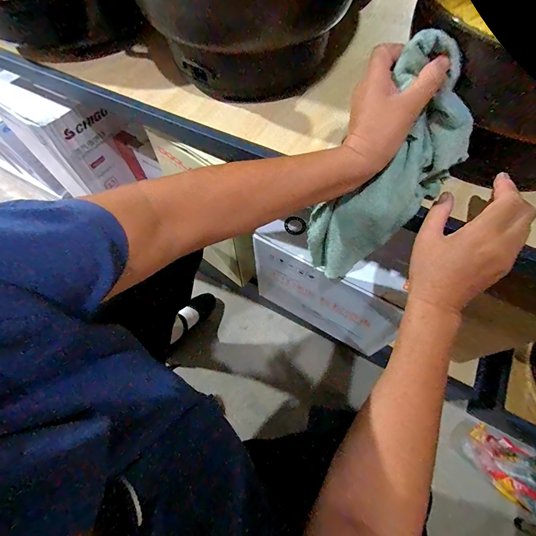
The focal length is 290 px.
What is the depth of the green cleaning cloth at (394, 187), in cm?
36.1
